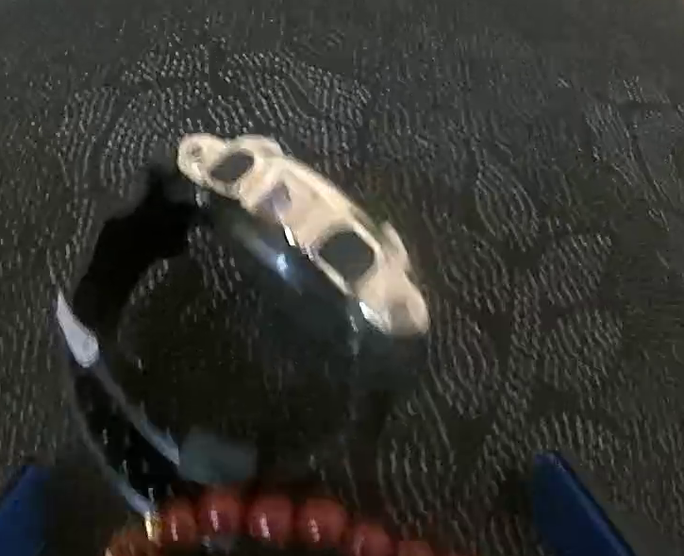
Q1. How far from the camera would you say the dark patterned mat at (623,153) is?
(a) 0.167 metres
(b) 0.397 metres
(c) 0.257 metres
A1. a

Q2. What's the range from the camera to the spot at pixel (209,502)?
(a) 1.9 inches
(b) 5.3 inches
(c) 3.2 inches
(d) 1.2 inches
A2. c

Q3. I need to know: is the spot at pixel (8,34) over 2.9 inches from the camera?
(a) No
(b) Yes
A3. b

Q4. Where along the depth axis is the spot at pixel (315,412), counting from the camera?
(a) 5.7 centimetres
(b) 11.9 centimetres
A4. b

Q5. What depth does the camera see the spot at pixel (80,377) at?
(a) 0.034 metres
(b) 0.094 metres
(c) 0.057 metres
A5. b

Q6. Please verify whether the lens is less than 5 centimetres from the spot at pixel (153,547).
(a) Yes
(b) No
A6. b

